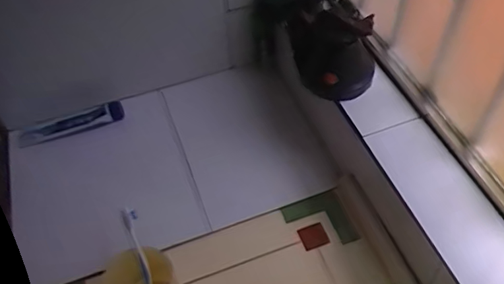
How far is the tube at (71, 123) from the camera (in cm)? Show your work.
Edges: (18, 139), (123, 109)
True size ≈ 18.8 cm
Size in the image = sqrt((123 - 18)^2 + (139 - 109)^2) = 109 px
Focal length ≈ 500 px
Depth = focal length * true size / size in the image = 500 * 18.8 / 109 = 86.2 cm
